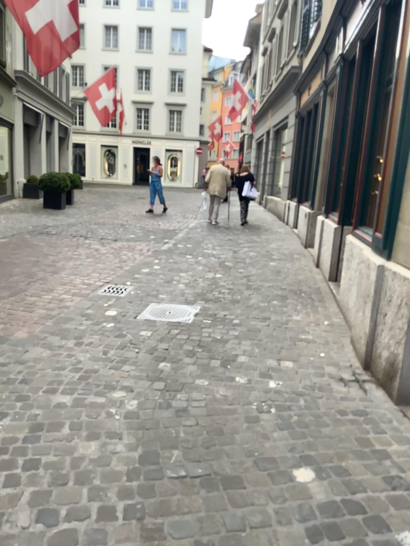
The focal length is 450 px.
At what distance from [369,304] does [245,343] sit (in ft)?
3.37

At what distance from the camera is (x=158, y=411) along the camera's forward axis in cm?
253

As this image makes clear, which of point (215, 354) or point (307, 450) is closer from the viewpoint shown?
point (307, 450)

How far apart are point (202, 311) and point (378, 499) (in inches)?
104

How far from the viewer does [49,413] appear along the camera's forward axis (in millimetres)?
2475

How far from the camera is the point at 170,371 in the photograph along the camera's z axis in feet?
10.0

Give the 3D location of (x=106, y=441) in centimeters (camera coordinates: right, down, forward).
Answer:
(-49, 87, 224)

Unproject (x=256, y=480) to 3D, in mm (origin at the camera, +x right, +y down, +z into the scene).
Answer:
(233, 952, 2006)

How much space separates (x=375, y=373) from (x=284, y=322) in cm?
119

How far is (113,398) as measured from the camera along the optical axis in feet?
8.68

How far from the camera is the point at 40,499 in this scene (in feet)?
6.07

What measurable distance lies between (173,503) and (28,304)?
2.92 metres

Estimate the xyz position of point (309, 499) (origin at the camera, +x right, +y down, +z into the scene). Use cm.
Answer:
(45, 98, 190)

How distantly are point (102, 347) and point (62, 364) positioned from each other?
14.8 inches

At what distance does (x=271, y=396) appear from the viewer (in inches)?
109

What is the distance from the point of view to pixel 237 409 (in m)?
2.60

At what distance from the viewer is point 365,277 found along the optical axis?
324 centimetres

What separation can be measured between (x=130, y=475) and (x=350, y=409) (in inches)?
53.3

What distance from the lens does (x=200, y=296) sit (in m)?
4.87
